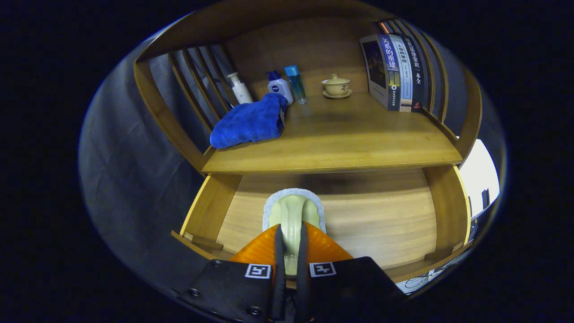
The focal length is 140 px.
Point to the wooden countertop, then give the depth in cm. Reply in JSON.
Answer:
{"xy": [350, 144], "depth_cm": 22.1}

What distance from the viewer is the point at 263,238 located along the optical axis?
10.3cm

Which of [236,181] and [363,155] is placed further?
[236,181]

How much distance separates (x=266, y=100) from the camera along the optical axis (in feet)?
1.077

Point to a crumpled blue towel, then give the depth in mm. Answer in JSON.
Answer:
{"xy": [249, 123], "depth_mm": 280}

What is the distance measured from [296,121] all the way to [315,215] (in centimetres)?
24.9

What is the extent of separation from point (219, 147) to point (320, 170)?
24.3cm

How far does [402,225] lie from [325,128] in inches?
10.68

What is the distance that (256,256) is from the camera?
7.5cm

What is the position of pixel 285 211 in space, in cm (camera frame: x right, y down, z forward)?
(-0.5, 5.7, 13.9)

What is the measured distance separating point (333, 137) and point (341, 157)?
56 mm

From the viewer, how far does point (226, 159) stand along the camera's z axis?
29.9cm

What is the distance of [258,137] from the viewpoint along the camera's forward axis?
0.953 ft

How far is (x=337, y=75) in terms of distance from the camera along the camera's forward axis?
0.351 meters

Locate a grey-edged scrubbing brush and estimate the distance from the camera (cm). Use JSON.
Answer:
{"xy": [293, 213], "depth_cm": 13.6}

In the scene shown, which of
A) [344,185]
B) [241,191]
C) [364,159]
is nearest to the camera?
[364,159]

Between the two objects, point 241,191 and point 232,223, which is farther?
point 241,191

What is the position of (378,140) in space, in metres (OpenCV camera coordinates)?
(0.145, -0.042, 0.207)

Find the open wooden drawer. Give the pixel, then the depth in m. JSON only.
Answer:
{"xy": [381, 220], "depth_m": 0.207}

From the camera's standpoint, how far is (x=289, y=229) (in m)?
0.122

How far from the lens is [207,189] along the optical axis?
27.9 cm
